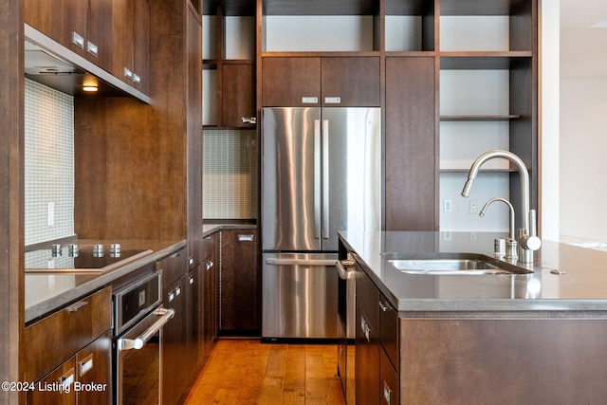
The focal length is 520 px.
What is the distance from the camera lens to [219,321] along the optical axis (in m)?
3.99

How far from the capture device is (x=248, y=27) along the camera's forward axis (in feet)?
14.0

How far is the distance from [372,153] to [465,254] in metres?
1.82

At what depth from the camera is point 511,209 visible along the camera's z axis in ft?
6.61

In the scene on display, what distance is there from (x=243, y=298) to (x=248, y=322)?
19cm

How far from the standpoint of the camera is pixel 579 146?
7.05m

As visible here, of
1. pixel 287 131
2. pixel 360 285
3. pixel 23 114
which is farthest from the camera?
pixel 287 131

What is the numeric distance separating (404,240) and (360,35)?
2281 mm

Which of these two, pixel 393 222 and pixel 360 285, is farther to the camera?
pixel 393 222

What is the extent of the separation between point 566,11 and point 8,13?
15.0 feet

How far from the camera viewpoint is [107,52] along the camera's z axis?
227 cm

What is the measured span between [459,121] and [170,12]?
2.55 meters

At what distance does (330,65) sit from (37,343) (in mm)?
3108

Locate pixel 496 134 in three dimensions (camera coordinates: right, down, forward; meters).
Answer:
(1.60, -0.57, 4.33)

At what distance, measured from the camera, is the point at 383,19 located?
12.7 feet

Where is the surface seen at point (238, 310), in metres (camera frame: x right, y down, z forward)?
(-0.50, 0.83, 4.02)

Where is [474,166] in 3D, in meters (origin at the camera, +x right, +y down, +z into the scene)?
(0.61, -0.13, 1.84)

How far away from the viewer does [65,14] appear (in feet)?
6.09

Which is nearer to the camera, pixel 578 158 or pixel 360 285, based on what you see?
pixel 360 285

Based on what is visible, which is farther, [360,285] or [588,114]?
[588,114]

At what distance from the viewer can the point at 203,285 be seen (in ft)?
10.9

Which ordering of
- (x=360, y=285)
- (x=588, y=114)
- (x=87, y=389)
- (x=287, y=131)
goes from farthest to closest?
1. (x=588, y=114)
2. (x=287, y=131)
3. (x=360, y=285)
4. (x=87, y=389)

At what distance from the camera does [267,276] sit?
153 inches
